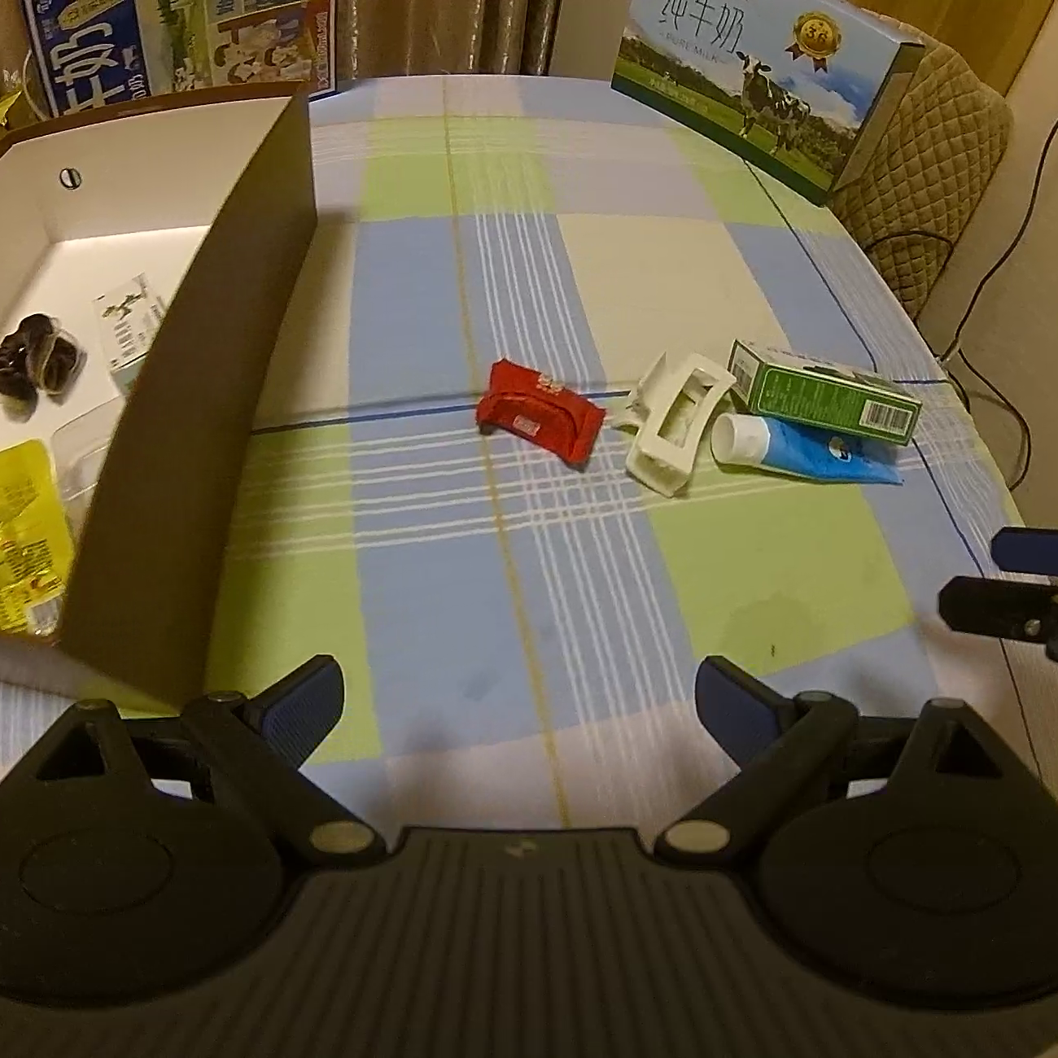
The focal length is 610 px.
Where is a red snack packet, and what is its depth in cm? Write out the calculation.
Position in the image: (524, 402)
Edges: (487, 391), (596, 435)
Size in pixels = sqrt((596 - 487)^2 + (435 - 391)^2) = 118 px
True size ≈ 6.1 cm
Distance = focal length * true size / size in pixels = 610 * 6.1 / 118 = 31.5 cm
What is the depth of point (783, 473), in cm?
32.5
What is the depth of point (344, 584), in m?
0.265
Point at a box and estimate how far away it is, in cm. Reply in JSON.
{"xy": [777, 383], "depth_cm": 30.1}
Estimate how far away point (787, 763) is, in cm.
7.5
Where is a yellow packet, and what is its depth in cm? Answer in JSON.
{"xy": [17, 548], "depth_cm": 21.7}
